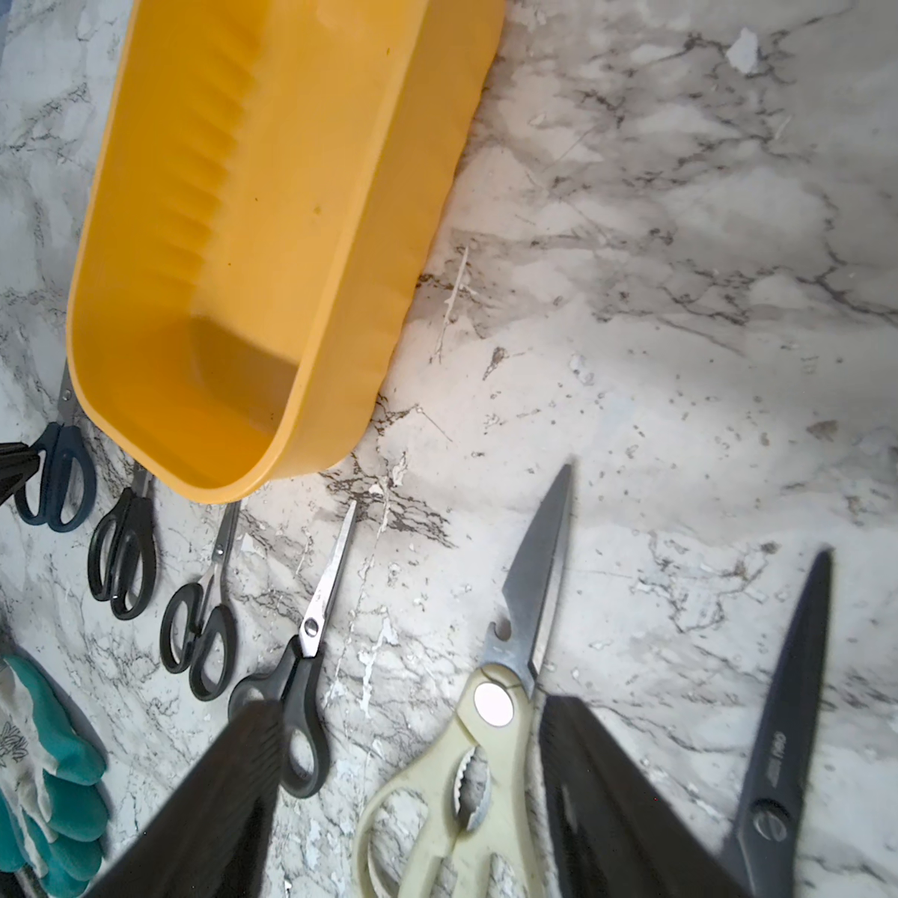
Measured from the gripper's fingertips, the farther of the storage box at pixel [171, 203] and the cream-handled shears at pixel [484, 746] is the storage box.
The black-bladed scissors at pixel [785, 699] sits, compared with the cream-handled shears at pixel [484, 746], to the right in the photo.
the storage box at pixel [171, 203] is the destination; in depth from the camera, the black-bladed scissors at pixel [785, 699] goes farther
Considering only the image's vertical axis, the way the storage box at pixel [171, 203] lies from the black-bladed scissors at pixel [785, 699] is up.
